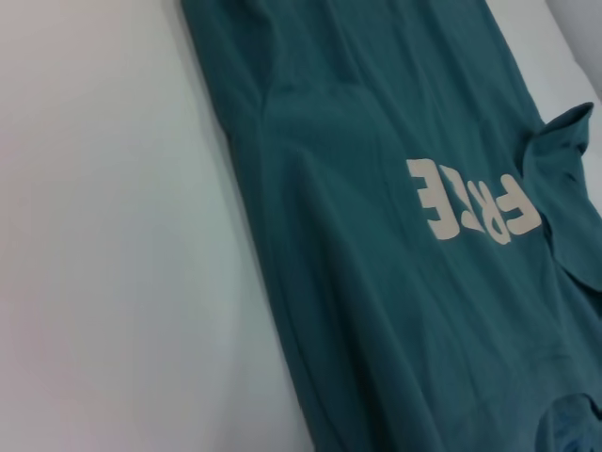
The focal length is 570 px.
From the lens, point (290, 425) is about 21.3 centimetres away.
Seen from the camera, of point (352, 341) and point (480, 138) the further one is point (480, 138).
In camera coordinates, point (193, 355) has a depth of 19.6 centimetres.
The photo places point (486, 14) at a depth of 63.9 centimetres.
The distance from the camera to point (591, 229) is 50.4 centimetres.
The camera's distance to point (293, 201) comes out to 25.8 centimetres.
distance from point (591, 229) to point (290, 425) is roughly 39.6 centimetres
